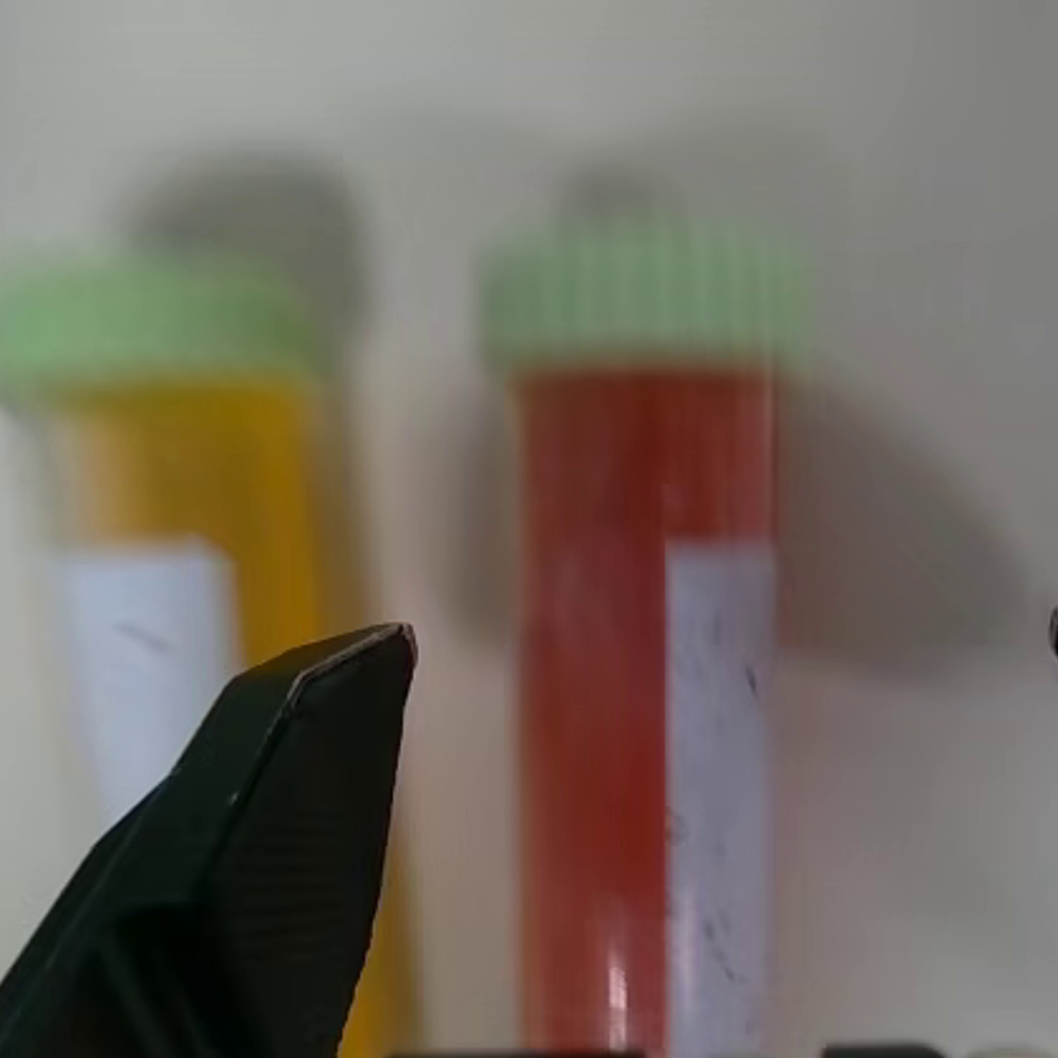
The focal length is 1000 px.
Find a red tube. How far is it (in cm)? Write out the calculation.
Position in the image: (628, 756)
Edge pixels: (522, 641), (772, 641)
Size in pixels = 772 - 522 = 250 px
Real size: about 2.6 cm
Distance from the camera = focal length * real size / size in pixels = 1000 * 2.6 / 250 = 10.4 cm
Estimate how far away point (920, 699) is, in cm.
11.4
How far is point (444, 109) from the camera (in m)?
0.114
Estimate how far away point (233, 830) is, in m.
0.065
